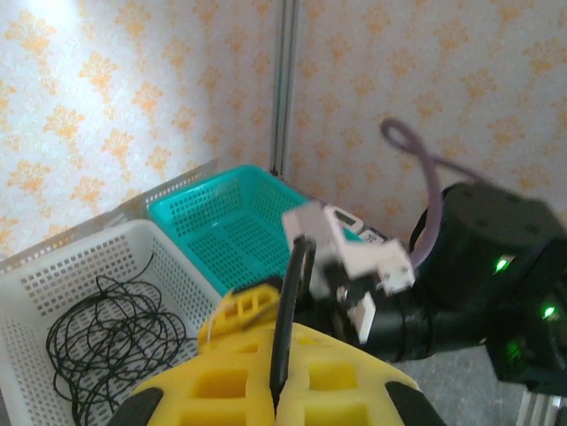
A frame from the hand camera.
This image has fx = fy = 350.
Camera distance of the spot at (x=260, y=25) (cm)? about 73 centimetres
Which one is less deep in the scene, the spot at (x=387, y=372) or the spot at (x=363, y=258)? the spot at (x=387, y=372)
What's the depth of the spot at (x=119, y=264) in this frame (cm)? about 62 centimetres
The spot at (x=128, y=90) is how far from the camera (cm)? about 57 centimetres
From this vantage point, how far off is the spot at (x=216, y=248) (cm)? about 73 centimetres
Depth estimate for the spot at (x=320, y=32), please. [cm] about 73 centimetres
